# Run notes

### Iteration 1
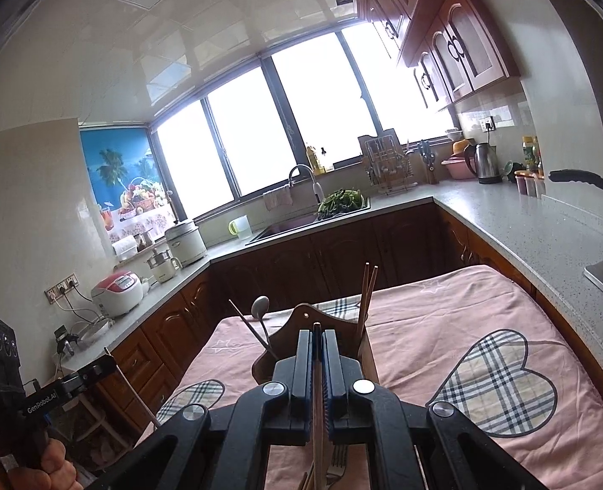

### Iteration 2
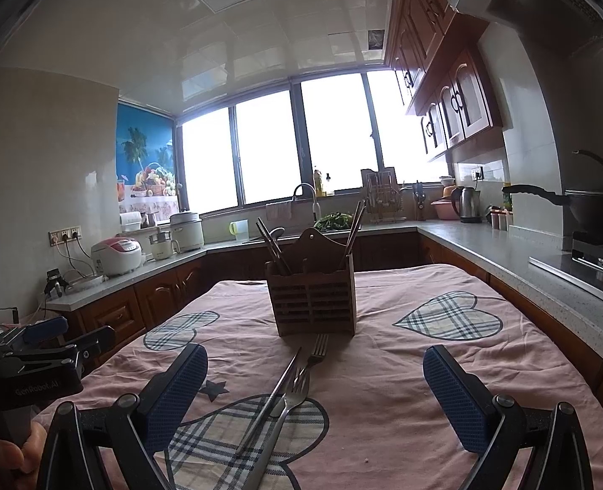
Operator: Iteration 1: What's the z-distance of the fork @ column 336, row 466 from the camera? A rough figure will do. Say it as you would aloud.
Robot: Two hundred forty-two millimetres
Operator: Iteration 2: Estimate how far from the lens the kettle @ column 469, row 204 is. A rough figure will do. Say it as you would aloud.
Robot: One thousand three hundred thirty-seven millimetres
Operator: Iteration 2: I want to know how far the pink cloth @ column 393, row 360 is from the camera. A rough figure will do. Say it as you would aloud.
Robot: Three hundred seventeen millimetres
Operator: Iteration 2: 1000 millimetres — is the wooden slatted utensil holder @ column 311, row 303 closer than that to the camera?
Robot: Yep
